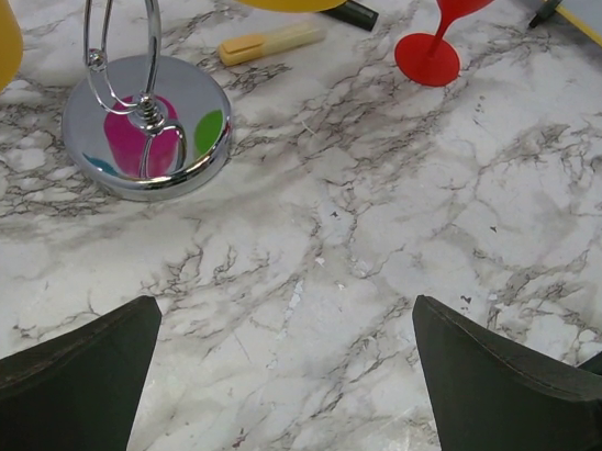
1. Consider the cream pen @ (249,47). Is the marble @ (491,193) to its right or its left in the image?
right
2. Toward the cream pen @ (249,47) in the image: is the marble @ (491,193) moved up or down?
up
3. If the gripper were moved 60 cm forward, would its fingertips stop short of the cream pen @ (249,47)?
no
